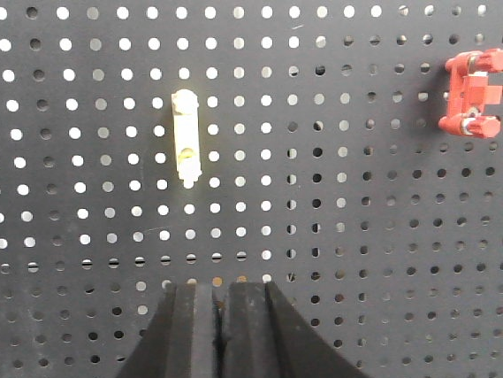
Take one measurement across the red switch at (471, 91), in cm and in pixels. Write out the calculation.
Physical size ≈ 4.5 cm
Edges: (469, 136), (473, 51)
Apparent size = √((473 − 469)² + (136 − 51)²) = 85 px
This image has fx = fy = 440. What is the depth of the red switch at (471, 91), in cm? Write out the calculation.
Distance = focal length × physical size ÷ apparent size = 440 × 4.5 ÷ 85 = 23.3 cm
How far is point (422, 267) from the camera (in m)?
0.293
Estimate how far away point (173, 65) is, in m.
0.251
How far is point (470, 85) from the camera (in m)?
0.240
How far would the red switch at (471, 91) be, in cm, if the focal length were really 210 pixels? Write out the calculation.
Distance = focal length × physical size ÷ apparent size = 210 × 4.5 ÷ 85 = 11.1 cm
